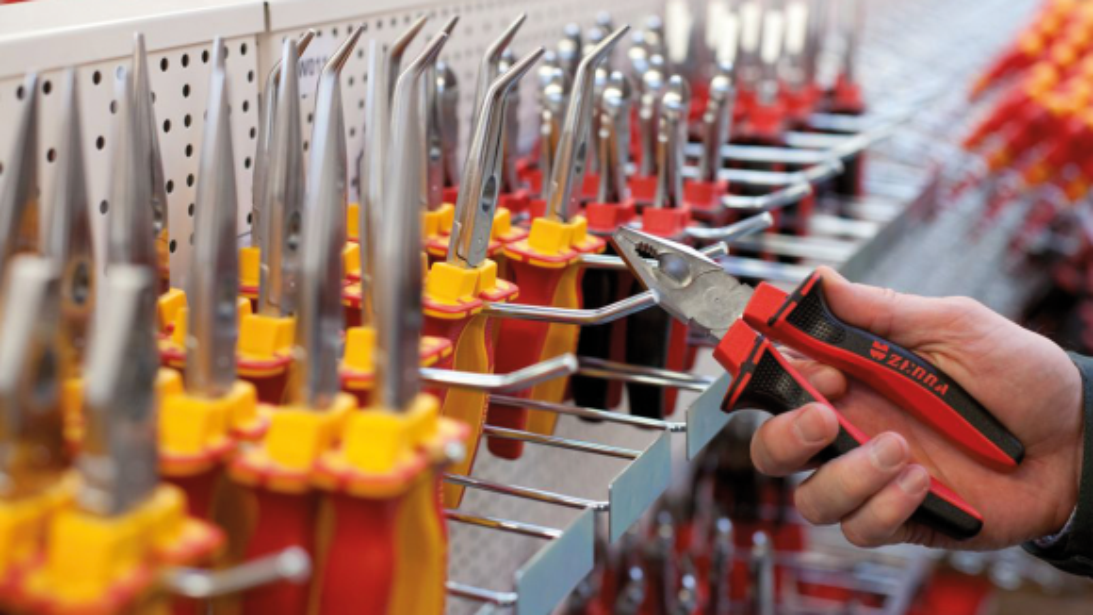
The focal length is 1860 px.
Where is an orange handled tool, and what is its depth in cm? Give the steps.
Position in the image: (553, 265)
Opposite edges: (511, 457), (617, 31)
Apparent size = sqrt((617 - 511)^2 + (457 - 31)^2) = 439 px
Real size: about 17.9 cm
Depth = focal length * real size / apparent size = 1860 * 17.9 / 439 = 75.8 cm
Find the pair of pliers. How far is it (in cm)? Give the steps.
Position in the image: (820, 342)
Opposite edges: (613, 236), (1012, 466)
Apparent size = sqrt((1012 - 613)^2 + (466 - 236)^2) = 461 px
Real size: about 18.6 cm
Depth = focal length * real size / apparent size = 1860 * 18.6 / 461 = 75.0 cm
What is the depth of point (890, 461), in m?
0.733
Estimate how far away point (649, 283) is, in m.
0.746
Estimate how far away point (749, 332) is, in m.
0.740
